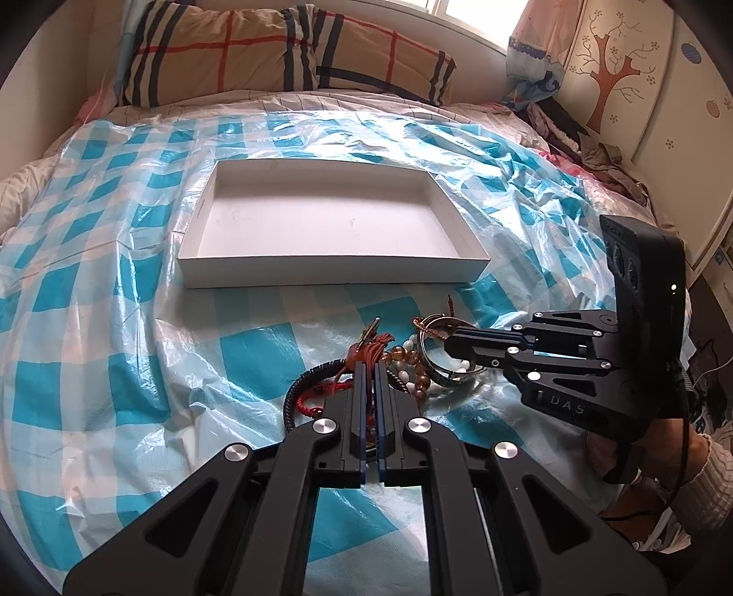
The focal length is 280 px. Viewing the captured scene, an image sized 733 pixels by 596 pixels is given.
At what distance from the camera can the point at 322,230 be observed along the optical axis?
29.1cm

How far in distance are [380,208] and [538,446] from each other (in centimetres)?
30.7

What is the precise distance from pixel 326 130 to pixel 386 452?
1.987ft

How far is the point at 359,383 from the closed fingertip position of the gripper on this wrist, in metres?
0.028

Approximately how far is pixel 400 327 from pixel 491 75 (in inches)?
56.80

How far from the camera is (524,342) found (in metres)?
0.163

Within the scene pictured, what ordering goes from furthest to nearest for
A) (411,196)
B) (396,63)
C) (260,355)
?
1. (396,63)
2. (411,196)
3. (260,355)

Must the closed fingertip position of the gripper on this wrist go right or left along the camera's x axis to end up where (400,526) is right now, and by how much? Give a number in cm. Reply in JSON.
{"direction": "right", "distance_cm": 1.9}

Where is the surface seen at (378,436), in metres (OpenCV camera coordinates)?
(0.004, 0.042, 0.078)

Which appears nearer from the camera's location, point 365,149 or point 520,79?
point 365,149

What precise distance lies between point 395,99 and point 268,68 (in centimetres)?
40.3

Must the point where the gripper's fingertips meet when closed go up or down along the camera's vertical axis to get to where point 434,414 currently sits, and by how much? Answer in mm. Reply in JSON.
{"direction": "down", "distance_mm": 48}

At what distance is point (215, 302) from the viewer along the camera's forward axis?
0.681ft

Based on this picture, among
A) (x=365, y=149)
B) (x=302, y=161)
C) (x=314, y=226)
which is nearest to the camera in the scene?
(x=314, y=226)

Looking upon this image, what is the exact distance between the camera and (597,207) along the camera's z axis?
595 mm

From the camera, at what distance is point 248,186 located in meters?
0.310

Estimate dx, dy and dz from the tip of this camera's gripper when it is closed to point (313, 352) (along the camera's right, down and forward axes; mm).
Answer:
(-37, 4, 70)

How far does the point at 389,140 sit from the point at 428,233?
0.334 meters

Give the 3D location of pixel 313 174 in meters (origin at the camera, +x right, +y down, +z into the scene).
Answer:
(-0.065, -0.158, 0.333)

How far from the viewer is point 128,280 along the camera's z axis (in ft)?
0.623

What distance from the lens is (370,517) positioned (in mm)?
113

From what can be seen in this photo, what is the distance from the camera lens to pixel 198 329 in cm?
18.8

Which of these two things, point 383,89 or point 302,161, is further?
point 383,89

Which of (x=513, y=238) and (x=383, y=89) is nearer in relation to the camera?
(x=513, y=238)

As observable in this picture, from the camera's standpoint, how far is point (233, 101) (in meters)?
0.593

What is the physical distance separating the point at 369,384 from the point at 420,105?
904 millimetres

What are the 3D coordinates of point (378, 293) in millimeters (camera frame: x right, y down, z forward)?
(12, -4, 252)
